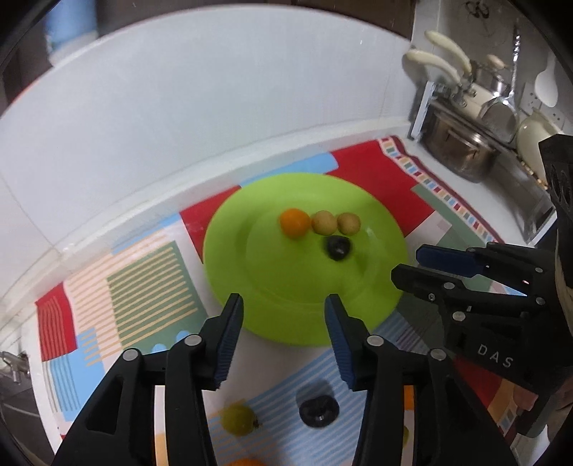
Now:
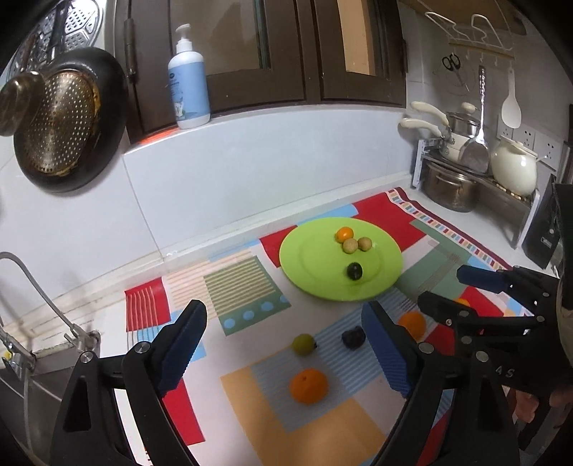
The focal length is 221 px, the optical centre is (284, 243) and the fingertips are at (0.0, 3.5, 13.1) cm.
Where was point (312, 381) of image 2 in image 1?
out of view
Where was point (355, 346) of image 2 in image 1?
[322, 424]
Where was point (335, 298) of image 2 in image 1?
[292, 343]
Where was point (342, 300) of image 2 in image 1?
[304, 347]
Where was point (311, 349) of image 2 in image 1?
[250, 429]
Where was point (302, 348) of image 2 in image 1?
[236, 426]
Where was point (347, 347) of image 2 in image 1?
[309, 426]
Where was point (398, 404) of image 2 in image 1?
out of view
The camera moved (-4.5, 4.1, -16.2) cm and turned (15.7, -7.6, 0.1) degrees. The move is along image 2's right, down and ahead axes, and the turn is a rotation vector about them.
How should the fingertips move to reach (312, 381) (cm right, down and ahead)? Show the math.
In image 1: out of view, so can't triangulate
Depth by eye ≈ 19.4 cm
Right of the camera ≈ 2.9 cm
Down from the camera ≈ 14.3 cm
Offset = (right, down, depth) − fingertips = (2.9, 14.3, 19.4) − (0.0, 3.5, 13.1) = (2.9, 10.8, 6.3) cm
Between the fingers? no
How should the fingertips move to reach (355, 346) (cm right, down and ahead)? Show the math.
In image 1: (322, 424)
Lens distortion: too large to triangulate
Depth by eye ≈ 23.9 cm
Right of the camera ≈ 8.8 cm
Down from the camera ≈ 12.6 cm
Offset = (right, down, depth) − fingertips = (8.8, 12.6, 23.9) − (0.0, 3.5, 13.1) = (8.8, 9.1, 10.8) cm
Between the fingers? no
